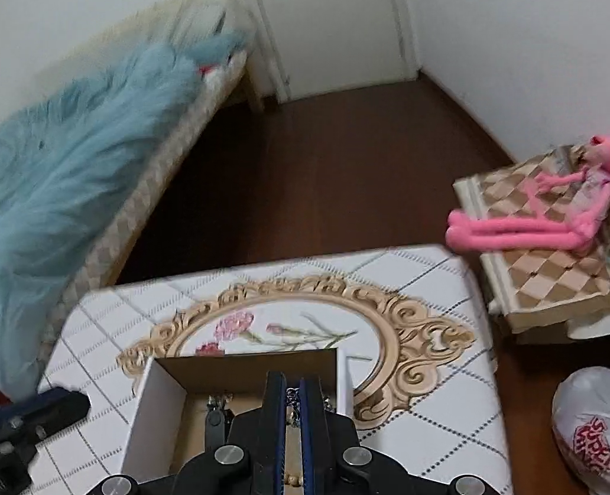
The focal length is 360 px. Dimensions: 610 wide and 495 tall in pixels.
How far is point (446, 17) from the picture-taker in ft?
4.47

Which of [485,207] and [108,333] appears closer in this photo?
[108,333]

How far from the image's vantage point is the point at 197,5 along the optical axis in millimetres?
1728

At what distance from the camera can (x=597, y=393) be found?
489 millimetres

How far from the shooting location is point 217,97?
1381 millimetres

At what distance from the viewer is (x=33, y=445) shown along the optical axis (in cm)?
11.1

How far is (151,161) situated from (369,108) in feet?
4.65

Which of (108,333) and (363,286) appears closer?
(363,286)

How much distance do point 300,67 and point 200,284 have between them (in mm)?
2088

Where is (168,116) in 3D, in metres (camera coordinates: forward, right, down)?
(0.970, -0.392, -0.395)

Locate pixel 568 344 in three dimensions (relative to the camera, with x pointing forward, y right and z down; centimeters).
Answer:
(69.3, 64.5, 21.3)

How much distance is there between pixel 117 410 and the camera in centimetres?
34.9

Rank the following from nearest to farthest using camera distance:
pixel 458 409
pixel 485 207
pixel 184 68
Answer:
pixel 458 409 → pixel 485 207 → pixel 184 68

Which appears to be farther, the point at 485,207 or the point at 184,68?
the point at 184,68

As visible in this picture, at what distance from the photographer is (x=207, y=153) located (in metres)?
1.96

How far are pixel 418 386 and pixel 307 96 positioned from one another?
2306 millimetres

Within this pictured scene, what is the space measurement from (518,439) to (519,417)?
0.05 m

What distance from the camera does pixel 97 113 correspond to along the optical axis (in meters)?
1.29

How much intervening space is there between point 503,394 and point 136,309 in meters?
0.74

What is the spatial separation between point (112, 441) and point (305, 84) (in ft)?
7.67

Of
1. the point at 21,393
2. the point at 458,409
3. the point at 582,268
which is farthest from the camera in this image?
the point at 582,268

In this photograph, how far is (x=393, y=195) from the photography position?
4.201 feet

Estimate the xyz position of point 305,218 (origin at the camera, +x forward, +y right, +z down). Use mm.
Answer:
(1293, 1, -104)
